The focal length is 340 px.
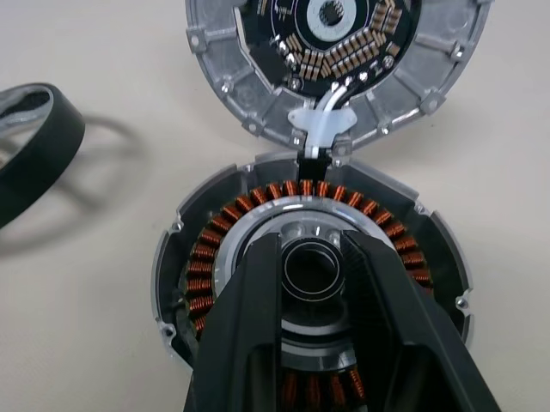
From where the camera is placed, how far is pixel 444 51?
0.105 m

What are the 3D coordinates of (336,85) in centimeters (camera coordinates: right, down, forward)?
(2.3, -4.1, 11.7)

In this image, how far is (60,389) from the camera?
0.102 metres

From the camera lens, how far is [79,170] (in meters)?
0.156

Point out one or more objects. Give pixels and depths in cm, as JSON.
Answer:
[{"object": "lid", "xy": [334, 59], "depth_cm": 11.3}, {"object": "motor housing", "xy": [215, 284], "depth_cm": 10.0}]

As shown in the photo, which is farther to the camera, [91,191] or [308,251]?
[91,191]

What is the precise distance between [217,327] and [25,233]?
11.6 centimetres

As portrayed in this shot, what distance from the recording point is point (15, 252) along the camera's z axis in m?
0.131

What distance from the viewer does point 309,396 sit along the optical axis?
8.2 centimetres

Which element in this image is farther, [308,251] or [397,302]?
[308,251]

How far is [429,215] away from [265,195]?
0.184 feet

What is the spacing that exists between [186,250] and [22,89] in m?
0.112

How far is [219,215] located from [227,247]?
1.5cm

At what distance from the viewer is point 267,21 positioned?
0.109 m

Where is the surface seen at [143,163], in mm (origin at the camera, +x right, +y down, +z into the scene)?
(-60, -19, 159)

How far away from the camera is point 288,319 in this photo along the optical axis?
0.091 meters

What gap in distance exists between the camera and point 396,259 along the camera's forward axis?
0.257ft

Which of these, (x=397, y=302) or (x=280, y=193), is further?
(x=280, y=193)
